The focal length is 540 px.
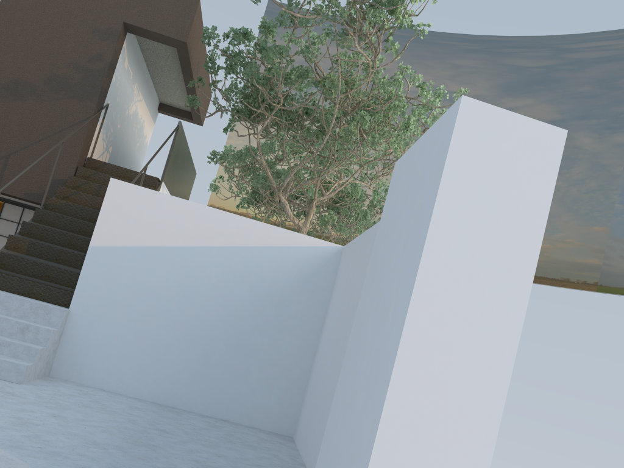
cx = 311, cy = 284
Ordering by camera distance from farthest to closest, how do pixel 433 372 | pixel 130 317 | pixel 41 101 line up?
1. pixel 41 101
2. pixel 130 317
3. pixel 433 372

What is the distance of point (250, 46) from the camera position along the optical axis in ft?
27.2

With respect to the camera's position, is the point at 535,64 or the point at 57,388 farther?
the point at 535,64

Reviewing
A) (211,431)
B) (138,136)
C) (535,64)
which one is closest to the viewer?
(211,431)

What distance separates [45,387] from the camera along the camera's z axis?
5148 mm

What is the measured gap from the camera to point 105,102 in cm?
841

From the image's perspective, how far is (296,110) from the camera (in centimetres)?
830

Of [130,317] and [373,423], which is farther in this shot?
[130,317]

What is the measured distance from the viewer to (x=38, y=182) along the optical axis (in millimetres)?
7887

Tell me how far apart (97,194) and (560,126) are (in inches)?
629

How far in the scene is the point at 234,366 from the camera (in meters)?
6.00

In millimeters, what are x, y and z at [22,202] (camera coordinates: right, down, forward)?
(-4516, -1284, 8402)

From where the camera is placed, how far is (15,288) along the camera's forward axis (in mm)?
5912

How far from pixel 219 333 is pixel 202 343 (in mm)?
217

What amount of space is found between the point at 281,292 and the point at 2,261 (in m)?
3.21

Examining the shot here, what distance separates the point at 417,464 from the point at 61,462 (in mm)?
2260

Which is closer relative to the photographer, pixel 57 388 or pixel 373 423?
pixel 373 423

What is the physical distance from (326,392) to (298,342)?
1347mm

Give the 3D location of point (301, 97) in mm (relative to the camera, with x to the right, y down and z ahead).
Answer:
(-147, -2748, 7877)

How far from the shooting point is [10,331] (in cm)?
537

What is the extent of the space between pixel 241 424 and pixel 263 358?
77 centimetres

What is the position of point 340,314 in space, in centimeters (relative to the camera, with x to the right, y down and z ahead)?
(28, 29, 522)

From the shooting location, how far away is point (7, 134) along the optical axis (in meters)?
7.87
